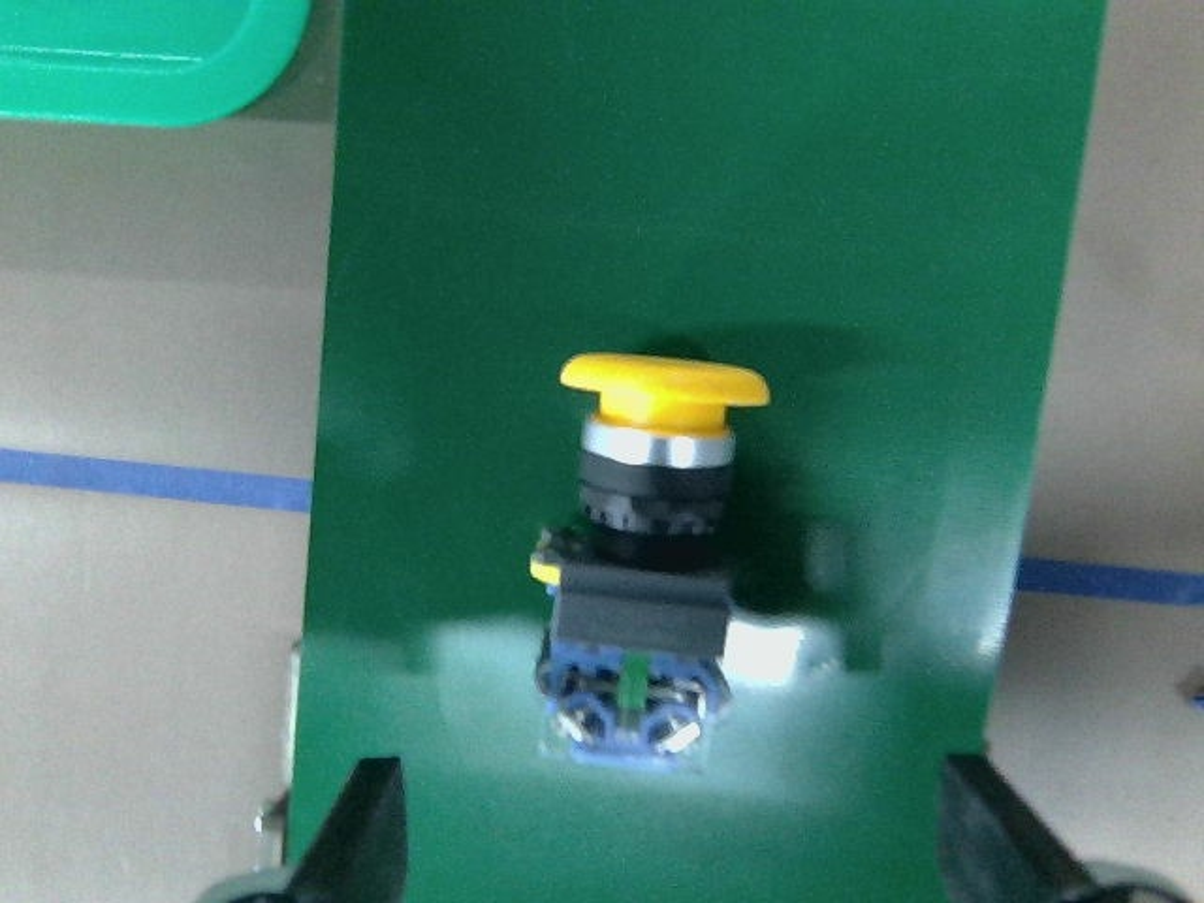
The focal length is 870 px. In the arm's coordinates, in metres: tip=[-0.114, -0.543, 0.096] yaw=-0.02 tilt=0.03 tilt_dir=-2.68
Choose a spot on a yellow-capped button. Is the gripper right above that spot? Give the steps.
Yellow-capped button: at (674, 396)
Spot straight below the gripper: (672, 749)
Error right in the image ≈ 0.001 m
Error up in the image ≈ 0.068 m
Image right, in the arm's axes = (cos(yaw), sin(yaw)) = (cos(-0.02), sin(-0.02)) = (1.000, -0.020)
Image up, in the arm's axes = (-sin(yaw), cos(yaw)) = (0.020, 1.000)
Move = error right × image right + error up × image up = 0.001 × (1.000, -0.020) + 0.068 × (0.020, 1.000) = (0.002, 0.068) m
Target = tip + move = (-0.114, -0.543) + (0.002, 0.068) = (-0.112, -0.475) m
Length of the move = √(0.002² + 0.068²) = 0.068 m
Lined up (within 0.02 m)? 0.068 ≥ 0.02, so no
